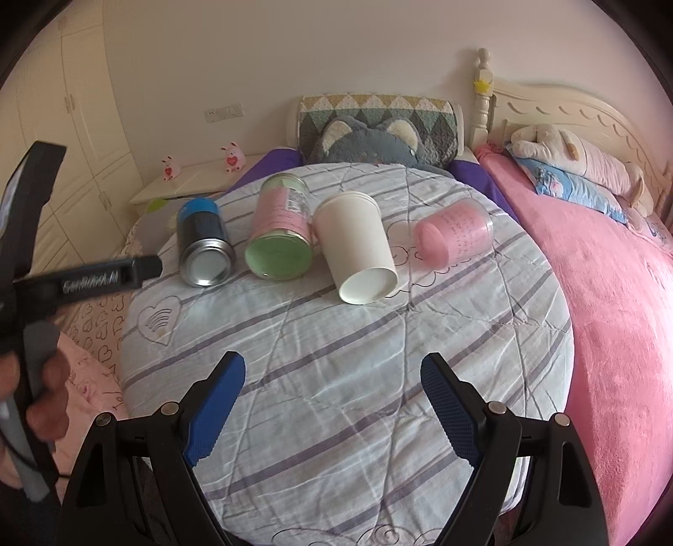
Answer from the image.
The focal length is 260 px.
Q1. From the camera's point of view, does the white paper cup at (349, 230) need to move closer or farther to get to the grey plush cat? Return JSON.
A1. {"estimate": "farther"}

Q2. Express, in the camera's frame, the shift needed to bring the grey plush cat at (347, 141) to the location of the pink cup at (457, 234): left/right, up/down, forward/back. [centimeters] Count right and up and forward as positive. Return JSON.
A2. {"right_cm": 6.2, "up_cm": -49.2, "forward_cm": -62.8}

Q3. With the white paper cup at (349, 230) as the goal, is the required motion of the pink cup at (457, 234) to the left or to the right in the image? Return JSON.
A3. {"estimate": "left"}

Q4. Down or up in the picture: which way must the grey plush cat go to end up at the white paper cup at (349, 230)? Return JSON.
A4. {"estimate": "down"}

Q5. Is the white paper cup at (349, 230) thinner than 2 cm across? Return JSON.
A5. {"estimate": false}

